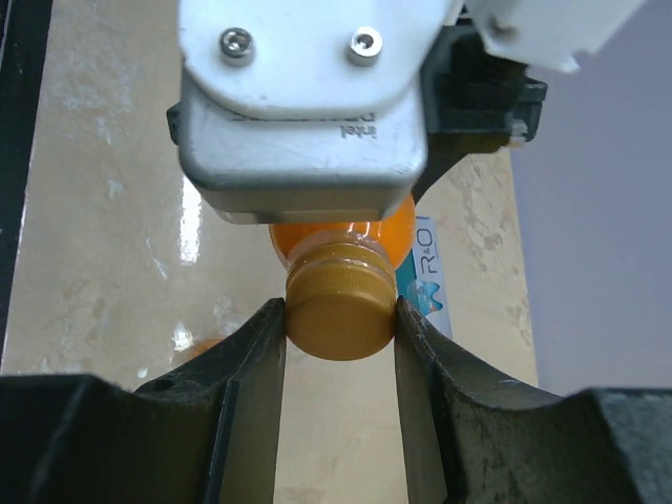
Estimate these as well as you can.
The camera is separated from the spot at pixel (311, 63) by 6.6 centimeters.
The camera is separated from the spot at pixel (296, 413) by 45.9 centimeters.
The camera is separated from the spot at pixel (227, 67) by 6.5 centimeters.
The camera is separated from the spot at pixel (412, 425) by 9.9 centimeters.
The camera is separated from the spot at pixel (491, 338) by 64.0 centimeters.
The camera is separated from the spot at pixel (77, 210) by 38.8 centimeters.
